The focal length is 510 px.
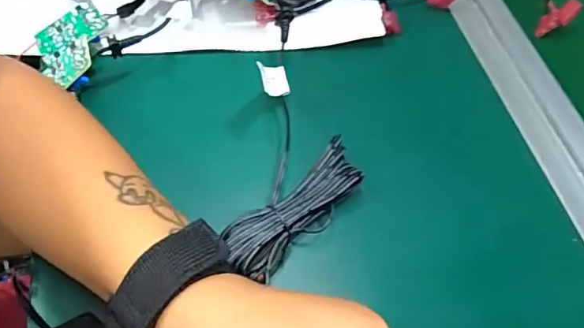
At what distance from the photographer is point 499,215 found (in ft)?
0.971

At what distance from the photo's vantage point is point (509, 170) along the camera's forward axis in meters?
0.311

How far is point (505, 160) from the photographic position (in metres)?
0.314

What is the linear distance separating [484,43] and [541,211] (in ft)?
0.421

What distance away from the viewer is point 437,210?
298 mm

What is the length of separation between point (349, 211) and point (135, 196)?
0.414 feet

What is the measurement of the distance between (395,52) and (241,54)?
10.6 centimetres

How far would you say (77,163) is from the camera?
0.224 metres

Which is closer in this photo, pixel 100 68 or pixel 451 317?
pixel 451 317

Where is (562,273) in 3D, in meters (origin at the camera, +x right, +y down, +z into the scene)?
(0.136, 0.055, 0.275)

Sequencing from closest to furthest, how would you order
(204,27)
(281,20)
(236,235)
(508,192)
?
1. (236,235)
2. (508,192)
3. (281,20)
4. (204,27)

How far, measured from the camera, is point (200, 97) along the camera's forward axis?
0.335m

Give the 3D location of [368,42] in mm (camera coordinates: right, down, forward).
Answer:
(51, -83, 353)

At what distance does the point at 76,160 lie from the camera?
225 millimetres

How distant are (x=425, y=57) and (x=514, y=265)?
0.148 m

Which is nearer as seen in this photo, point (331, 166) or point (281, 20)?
point (331, 166)

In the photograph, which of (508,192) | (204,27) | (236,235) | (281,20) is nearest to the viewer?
(236,235)

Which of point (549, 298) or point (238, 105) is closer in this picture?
point (549, 298)

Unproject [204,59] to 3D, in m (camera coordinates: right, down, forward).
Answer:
(-0.062, -0.074, 0.352)

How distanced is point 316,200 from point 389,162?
6.3cm

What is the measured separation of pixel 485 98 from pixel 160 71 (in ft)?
0.713

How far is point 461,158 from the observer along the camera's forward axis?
316 millimetres

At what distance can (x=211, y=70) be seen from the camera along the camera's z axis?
0.347 meters
